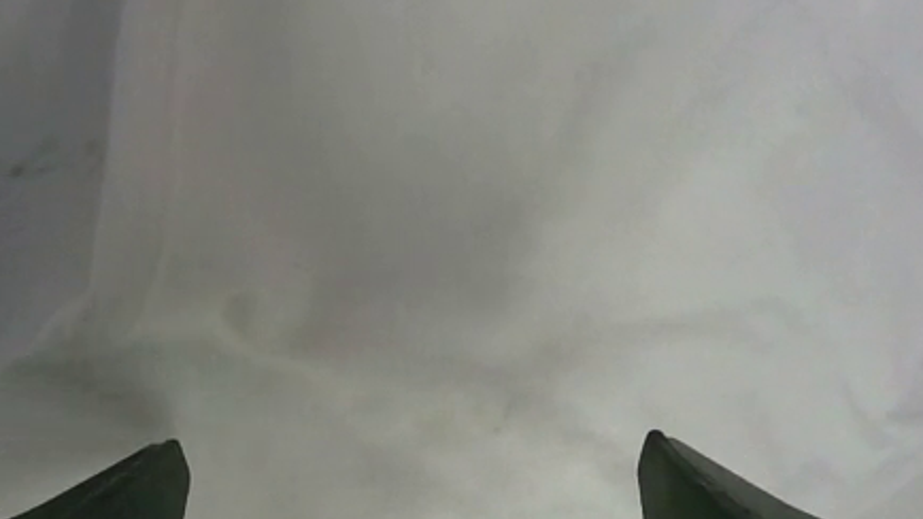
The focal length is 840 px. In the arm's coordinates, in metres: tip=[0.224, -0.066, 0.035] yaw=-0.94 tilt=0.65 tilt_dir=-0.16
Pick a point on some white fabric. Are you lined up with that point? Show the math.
White fabric: pixel (524, 154)
Going straight down, the gripper lands at: (341, 397)
Error right in the image ~ 0.041 m
Error up in the image ~ 0.046 m
Image right, in the arm's axes = (cos(yaw), sin(yaw)) = (cos(-0.94), sin(-0.94)) = (0.590, -0.808)
Image up, in the arm's axes = (-sin(yaw), cos(yaw)) = (0.808, 0.590)
Move = error right * image right + error up * image up = 0.041 * (0.590, -0.808) + 0.046 * (0.808, 0.590) = (0.061, -0.006) m
New position = tip + move = (0.224, -0.066) + (0.061, -0.006) = (0.285, -0.072) m
Length of the move = sqrt(0.061**2 + (-0.006)**2) = 0.061 m
Lined up (within 0.02 m)? 0.061 >= 0.02, so no
